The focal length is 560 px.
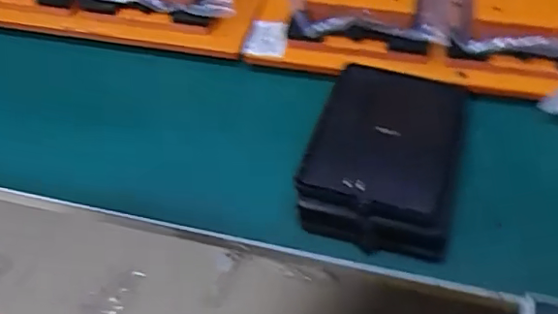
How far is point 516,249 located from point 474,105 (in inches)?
5.34

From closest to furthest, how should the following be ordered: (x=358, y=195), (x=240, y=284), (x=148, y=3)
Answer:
(x=358, y=195) < (x=148, y=3) < (x=240, y=284)

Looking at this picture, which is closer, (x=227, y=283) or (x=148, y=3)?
(x=148, y=3)

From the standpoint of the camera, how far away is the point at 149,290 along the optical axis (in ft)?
4.235

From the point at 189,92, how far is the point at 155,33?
75mm

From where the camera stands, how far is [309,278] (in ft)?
4.162

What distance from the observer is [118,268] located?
1297mm

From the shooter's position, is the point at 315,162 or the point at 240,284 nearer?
the point at 315,162

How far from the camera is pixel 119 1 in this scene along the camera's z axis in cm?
60.7

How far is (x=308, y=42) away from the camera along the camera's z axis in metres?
0.569

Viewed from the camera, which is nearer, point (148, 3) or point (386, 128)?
point (386, 128)

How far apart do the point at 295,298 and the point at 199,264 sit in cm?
23.9

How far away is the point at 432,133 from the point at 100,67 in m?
0.363

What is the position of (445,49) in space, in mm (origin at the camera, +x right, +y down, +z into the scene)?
(160, -103, 540)

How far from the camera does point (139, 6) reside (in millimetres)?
604

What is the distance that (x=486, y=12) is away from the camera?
1.736 ft

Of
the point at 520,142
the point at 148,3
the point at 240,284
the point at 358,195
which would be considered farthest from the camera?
the point at 240,284

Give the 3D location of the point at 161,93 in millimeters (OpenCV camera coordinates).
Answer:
(-126, -68, 604)

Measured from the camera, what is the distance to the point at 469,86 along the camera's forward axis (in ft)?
1.774

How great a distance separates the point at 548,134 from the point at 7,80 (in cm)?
56.2

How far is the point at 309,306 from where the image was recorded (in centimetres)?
125.3

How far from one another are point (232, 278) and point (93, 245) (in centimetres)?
32.8

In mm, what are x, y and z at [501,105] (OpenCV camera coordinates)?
(209, -49, 528)
